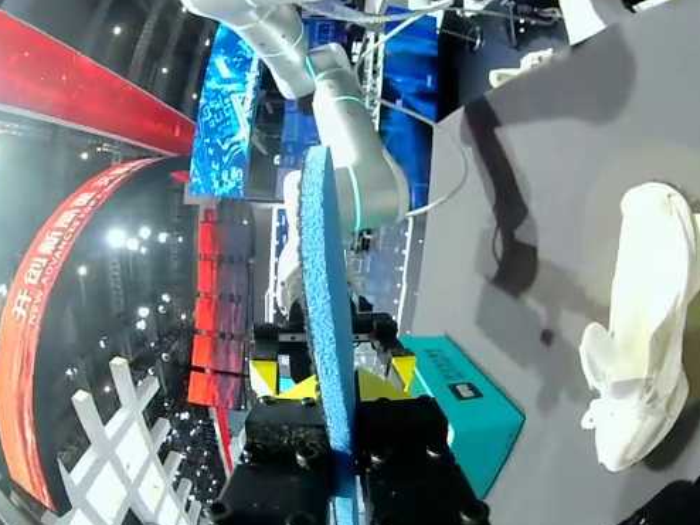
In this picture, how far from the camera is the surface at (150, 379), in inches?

Approx. 187.0 in

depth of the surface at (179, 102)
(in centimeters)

Approx. 486.3 cm

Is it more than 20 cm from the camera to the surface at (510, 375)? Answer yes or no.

Yes

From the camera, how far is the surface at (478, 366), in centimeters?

Approx. 56.9 cm

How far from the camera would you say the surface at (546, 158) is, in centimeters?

Approx. 39.3 cm

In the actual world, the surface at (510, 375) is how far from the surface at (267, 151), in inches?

Approx. 96.5 in

